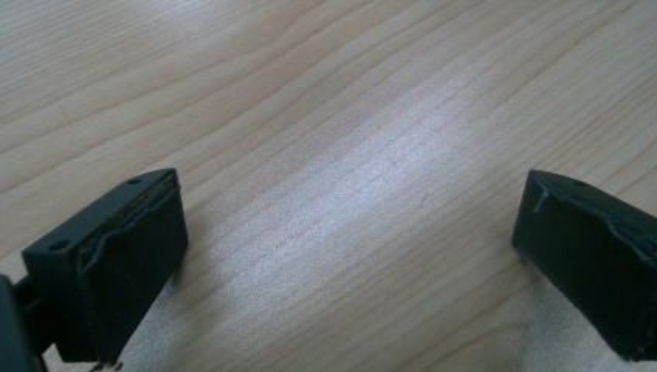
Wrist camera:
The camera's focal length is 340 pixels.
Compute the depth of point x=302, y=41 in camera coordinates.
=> 0.126 meters.
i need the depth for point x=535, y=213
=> Looks like 0.073 meters.
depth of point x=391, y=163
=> Depth: 0.107 meters.
